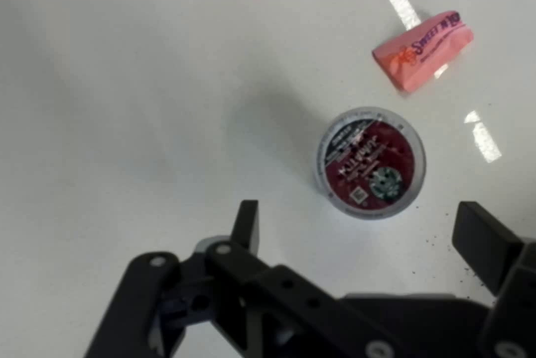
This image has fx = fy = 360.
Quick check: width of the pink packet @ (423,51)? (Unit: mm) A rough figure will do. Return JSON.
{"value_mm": 28}
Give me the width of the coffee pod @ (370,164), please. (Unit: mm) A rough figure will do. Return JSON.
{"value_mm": 49}
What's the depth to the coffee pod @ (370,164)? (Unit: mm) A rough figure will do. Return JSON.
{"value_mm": 165}
